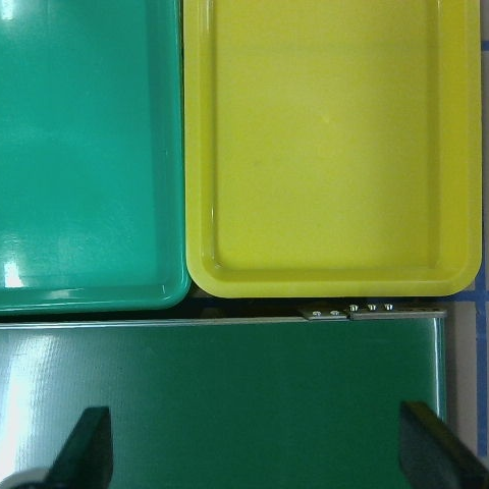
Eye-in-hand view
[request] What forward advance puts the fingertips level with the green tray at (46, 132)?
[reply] 307 mm.
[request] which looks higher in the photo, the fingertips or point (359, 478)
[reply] The fingertips.
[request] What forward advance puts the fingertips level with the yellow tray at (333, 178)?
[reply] 301 mm.
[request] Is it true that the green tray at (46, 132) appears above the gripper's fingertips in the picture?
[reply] Yes.
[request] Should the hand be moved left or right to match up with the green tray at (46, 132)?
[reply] Left.
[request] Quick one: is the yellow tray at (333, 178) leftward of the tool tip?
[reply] No.
